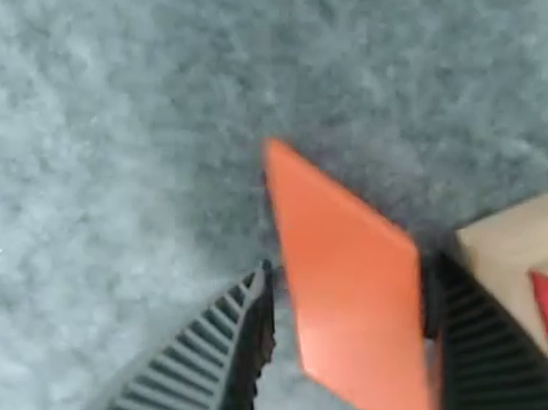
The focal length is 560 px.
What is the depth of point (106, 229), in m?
0.115
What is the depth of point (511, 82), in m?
0.104
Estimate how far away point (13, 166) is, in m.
0.110
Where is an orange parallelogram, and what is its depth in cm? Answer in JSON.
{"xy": [352, 264], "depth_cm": 11.2}
